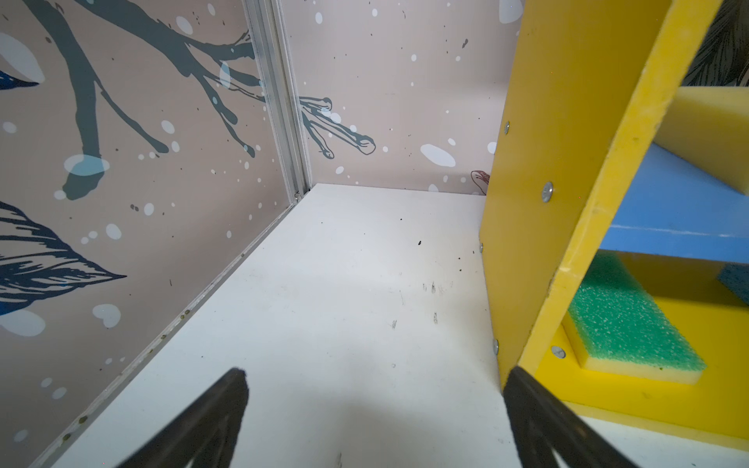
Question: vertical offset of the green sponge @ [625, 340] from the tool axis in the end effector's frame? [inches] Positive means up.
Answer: -2.5

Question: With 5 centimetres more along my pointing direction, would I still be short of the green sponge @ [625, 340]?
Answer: yes

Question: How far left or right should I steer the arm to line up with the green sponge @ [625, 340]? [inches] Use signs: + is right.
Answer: 7.2

